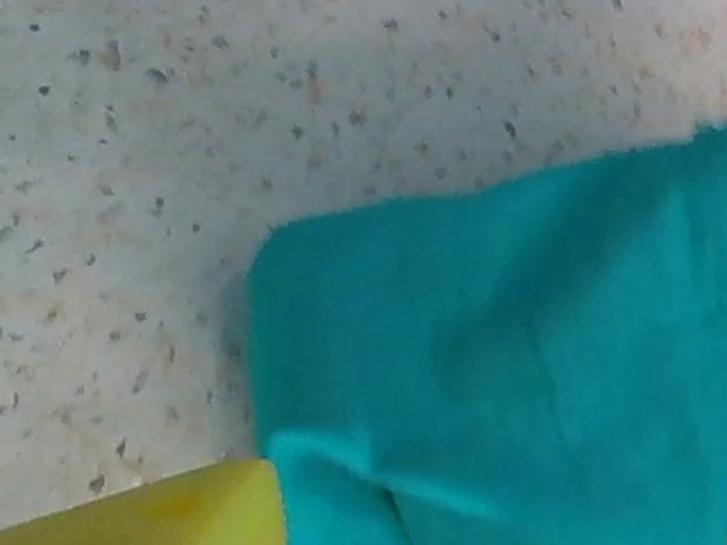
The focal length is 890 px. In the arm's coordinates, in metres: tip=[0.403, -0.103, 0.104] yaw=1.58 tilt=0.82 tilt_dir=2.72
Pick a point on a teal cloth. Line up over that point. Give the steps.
Teal cloth: at (521, 384)
Going straight down, the gripper lands at: (377, 480)
Gap right in the image ~ 0.022 m
Gap up in the image ~ 0.015 m
Image right, in the arm's axes = (cos(yaw), sin(yaw)) = (cos(1.58), sin(1.58)) = (-0.009, 1.000)
Image up, in the arm's axes = (-sin(yaw), cos(yaw)) = (-1.000, -0.009)
Move = gap right * image right + gap up * image up = 0.022 * (-0.009, 1.000) + 0.015 * (-1.000, -0.009) = (-0.015, 0.022) m
New position = tip + move = (0.403, -0.103) + (-0.015, 0.022) = (0.388, -0.081) m
Distance to move = sqrt((-0.015)**2 + 0.022**2) = 0.027 m
Lined up before the move (within 0.02 m)? 0.027 >= 0.02, so no
